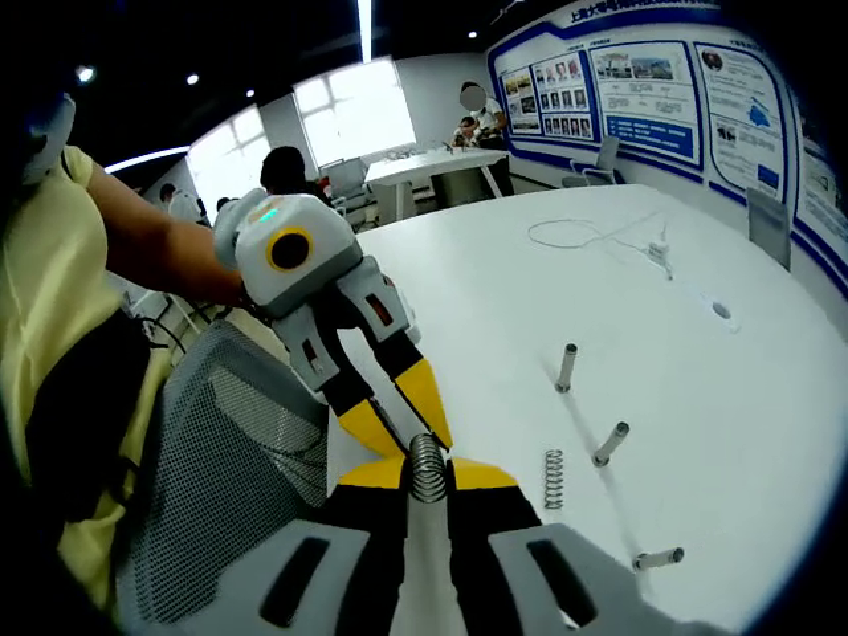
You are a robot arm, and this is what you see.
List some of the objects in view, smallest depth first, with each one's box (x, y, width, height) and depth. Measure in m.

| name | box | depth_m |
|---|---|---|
| metal pin | [592, 421, 37, 45] | 0.185 |
| metal pin | [555, 343, 23, 49] | 0.249 |
| gray mesh chair | [562, 135, 61, 53] | 1.797 |
| white table | [366, 148, 141, 72] | 1.892 |
| gray mesh chair | [322, 158, 48, 58] | 2.868 |
| window | [188, 106, 82, 117] | 3.142 |
| window | [294, 60, 122, 107] | 3.242 |

